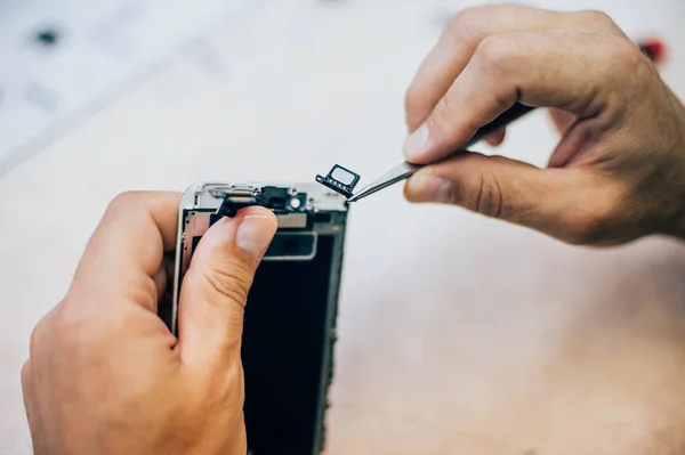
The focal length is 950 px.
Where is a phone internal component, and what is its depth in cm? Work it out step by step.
Position in the image: (339, 180)
Endpoints: (316, 176), (356, 183)
Size in the image = sqrt((356 - 316)**2 + (183 - 176)**2) = 41 px
Real size ~ 1.5 cm
Distance = focal length * real size / size in the image = 950 * 1.5 / 41 = 34.8 cm
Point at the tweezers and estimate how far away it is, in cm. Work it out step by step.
Position in the image: (411, 169)
Endpoints: (347, 201), (532, 107)
Size in the image = sqrt((532 - 347)**2 + (201 - 107)**2) = 208 px
Real size ~ 8.3 cm
Distance = focal length * real size / size in the image = 950 * 8.3 / 208 = 37.9 cm
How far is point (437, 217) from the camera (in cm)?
46.6
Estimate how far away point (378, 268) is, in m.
0.451
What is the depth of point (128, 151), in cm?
46.7
